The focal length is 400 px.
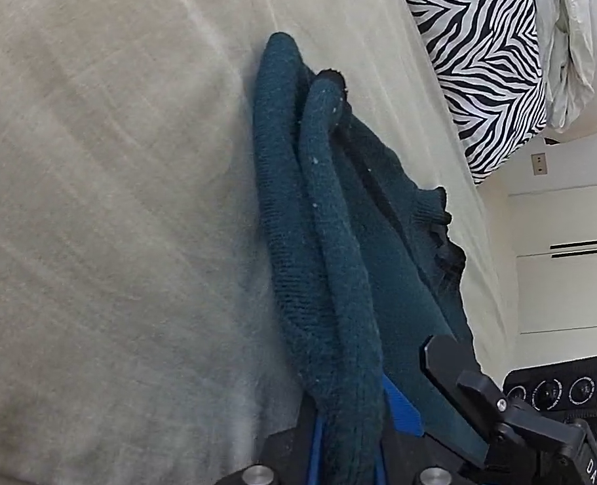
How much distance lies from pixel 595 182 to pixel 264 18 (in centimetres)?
263.4

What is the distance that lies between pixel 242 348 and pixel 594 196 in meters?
2.612

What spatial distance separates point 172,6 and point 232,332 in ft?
0.388

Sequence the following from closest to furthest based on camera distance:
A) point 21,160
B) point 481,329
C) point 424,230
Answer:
point 21,160
point 424,230
point 481,329

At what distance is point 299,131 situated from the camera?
0.157 m

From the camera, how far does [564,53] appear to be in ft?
2.374

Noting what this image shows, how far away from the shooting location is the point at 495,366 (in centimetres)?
63.2

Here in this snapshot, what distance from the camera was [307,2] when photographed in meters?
0.222

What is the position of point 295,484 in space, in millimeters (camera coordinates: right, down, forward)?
(-2, 51, 75)

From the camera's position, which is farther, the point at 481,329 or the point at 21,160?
the point at 481,329

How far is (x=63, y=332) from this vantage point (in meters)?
0.082

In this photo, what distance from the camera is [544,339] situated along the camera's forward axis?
1.749 m

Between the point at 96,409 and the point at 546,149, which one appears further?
the point at 546,149

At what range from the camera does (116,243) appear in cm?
10.0

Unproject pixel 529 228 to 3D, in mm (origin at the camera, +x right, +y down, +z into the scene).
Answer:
(1373, -117, 2139)

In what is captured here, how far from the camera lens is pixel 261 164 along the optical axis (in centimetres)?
14.5

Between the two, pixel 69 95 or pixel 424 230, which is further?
pixel 424 230

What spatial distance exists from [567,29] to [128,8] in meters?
0.963

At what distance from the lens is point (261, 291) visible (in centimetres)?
15.0

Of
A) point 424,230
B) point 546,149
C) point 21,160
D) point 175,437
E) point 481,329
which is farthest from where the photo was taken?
point 546,149

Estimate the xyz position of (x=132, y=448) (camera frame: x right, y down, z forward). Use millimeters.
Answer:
(-46, 53, 91)

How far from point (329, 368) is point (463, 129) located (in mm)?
710

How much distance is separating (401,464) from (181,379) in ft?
0.220
